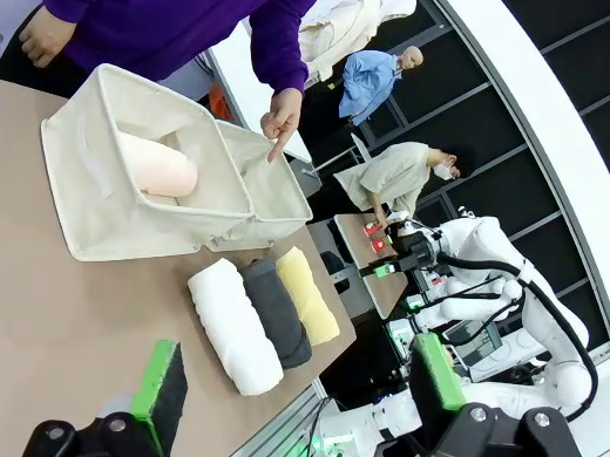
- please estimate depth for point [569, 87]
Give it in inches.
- I'd say 141.1 in.
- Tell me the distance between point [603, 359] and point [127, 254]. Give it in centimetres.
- Roughly 464.9 cm.
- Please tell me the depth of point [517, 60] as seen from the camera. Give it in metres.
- 3.765 m from the camera.
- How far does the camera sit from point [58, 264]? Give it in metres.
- 0.446 m.
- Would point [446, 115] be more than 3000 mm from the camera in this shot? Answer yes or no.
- Yes
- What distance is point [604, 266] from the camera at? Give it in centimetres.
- Depth: 346.6 cm.
